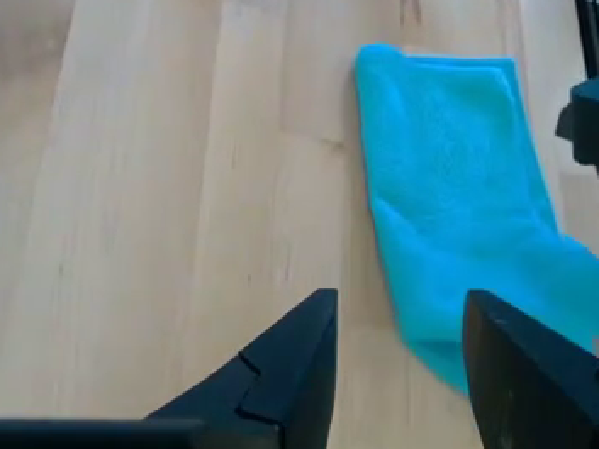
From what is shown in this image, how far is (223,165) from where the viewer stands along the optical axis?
36.6 cm

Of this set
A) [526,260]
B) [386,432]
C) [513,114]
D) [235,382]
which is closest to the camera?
[235,382]

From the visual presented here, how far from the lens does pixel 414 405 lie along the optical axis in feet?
1.147

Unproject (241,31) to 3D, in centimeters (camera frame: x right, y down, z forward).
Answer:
(-4.1, -13.9, 39.9)

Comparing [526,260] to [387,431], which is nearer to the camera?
[387,431]

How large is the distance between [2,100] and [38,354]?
0.501 feet

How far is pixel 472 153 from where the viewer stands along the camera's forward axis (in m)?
0.414

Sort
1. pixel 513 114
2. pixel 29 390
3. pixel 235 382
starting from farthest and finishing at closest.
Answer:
pixel 513 114 > pixel 29 390 > pixel 235 382

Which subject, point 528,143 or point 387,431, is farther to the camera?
point 528,143

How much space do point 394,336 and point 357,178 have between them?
0.112 meters

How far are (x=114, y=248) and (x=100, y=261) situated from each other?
0.011 meters

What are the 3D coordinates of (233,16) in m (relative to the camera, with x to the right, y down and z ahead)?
(-0.047, -0.151, 0.401)

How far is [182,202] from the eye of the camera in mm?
352

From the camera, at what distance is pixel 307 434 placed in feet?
0.234

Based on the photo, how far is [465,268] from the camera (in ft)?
1.256

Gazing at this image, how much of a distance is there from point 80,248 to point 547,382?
306 millimetres

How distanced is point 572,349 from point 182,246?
0.291 meters

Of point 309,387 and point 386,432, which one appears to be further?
point 386,432

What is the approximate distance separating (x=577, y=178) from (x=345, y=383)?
266 mm

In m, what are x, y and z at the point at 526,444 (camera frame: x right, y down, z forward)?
(0.031, 0.030, 0.073)

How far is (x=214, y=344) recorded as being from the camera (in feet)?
1.087

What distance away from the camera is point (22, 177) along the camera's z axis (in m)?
0.333

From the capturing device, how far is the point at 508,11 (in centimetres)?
47.5
